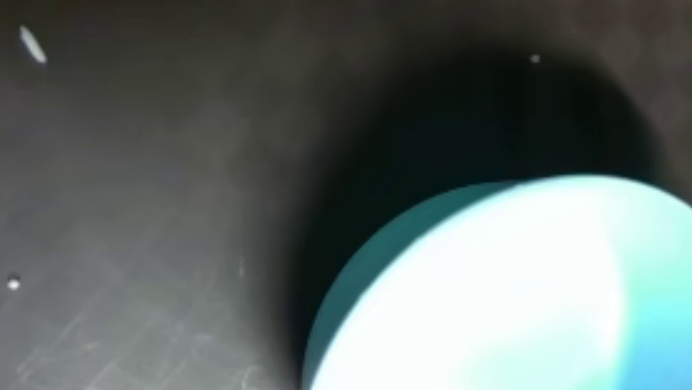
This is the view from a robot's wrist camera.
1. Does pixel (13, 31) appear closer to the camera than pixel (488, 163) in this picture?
yes
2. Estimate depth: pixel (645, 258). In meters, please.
around 0.199 m
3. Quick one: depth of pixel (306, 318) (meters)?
around 0.207 m
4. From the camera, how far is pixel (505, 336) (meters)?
around 0.216 m
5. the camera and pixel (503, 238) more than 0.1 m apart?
yes
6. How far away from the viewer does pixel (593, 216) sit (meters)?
around 0.187 m
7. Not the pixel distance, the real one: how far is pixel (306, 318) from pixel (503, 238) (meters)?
around 0.053 m
